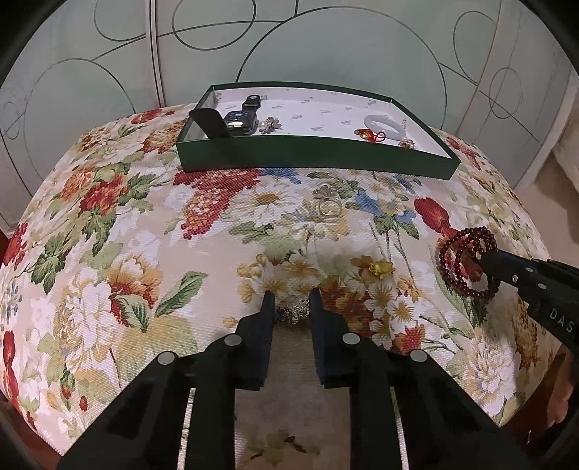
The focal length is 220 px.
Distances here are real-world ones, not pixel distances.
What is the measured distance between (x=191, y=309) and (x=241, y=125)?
0.672 ft

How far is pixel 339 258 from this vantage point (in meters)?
0.152

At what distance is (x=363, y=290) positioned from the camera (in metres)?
0.140

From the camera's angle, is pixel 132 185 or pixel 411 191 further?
pixel 411 191

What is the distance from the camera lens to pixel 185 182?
0.184 m

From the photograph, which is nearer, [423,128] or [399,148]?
[399,148]

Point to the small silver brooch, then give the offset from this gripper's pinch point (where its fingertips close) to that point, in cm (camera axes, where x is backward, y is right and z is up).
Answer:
(294,312), offset (0.3, 0.2, -0.7)

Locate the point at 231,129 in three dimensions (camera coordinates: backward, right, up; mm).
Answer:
(-225, -70, 129)

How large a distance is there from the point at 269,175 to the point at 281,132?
8.8 centimetres

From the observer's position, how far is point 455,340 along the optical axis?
11.9 centimetres

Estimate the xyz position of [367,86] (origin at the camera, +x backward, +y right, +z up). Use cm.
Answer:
(-34.9, 15.3, 31.5)

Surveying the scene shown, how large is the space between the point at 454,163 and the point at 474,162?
0.207 metres

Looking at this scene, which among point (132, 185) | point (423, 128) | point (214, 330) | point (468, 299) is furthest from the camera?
point (423, 128)

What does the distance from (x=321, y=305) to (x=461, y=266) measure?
0.496 feet

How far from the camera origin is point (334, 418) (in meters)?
0.091

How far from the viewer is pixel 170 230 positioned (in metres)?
0.152

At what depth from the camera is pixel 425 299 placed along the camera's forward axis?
13.8 centimetres

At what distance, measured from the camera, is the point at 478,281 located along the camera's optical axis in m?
0.151
